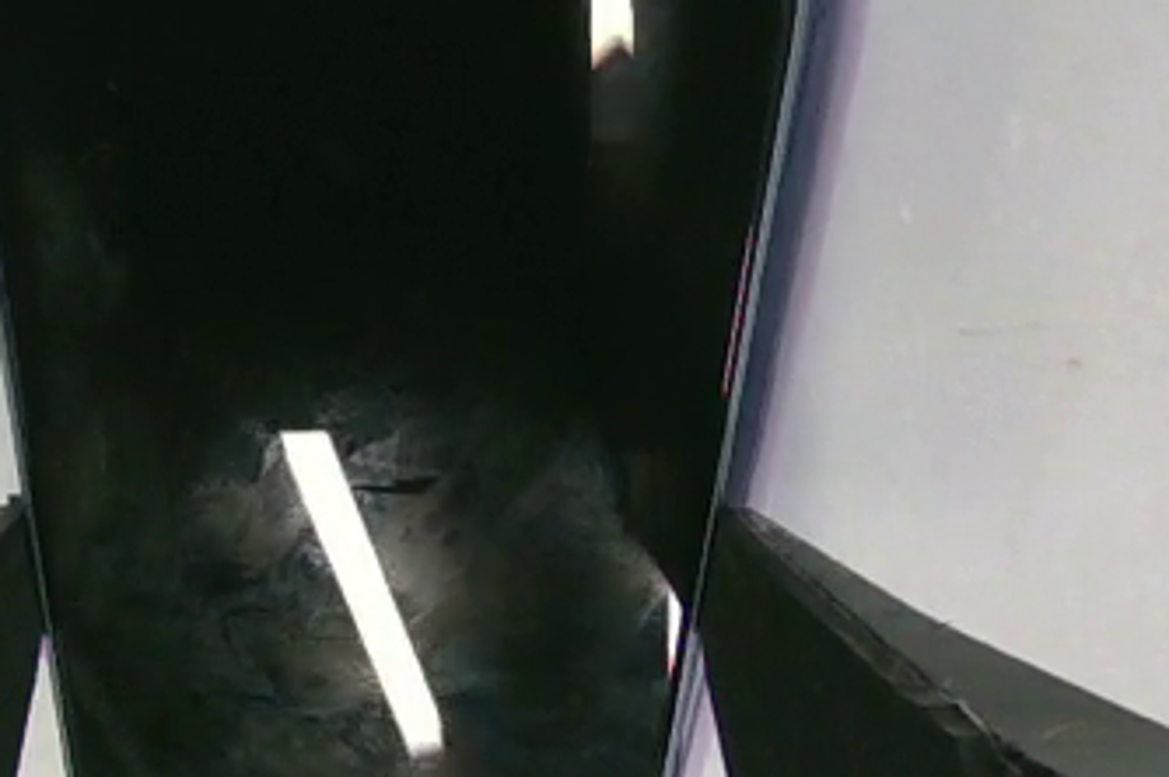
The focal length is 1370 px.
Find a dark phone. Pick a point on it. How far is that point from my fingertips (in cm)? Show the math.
Where the fingertips would meet: pixel (371, 542), depth ≈ 14.9 cm
Dark phone: pixel (369, 173), depth ≈ 13.0 cm
Ahead = object depth − fingertip depth = 13.0 − 14.9 = -1.9 cm
Right of the fingertips ≈ 0.0 cm
Down from the fingertips ≈ -3.7 cm
Total distance = √(ahead² + right² + down²) = √((-1.9)² + 0.0² + (-3.7)²) = 4.2 cm
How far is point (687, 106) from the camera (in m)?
0.127
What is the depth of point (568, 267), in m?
0.134
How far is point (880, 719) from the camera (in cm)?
9.8
